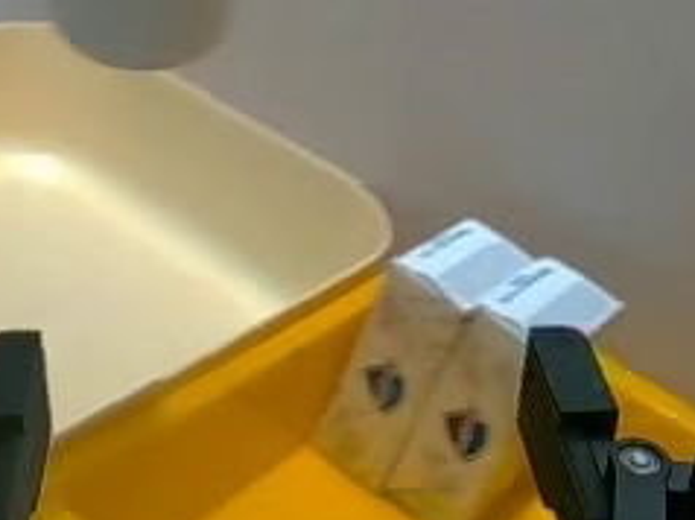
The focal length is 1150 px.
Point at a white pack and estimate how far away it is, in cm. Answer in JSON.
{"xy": [439, 281], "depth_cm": 42.5}
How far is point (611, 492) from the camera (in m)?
0.14
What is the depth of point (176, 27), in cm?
27.1
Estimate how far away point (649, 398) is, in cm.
45.1
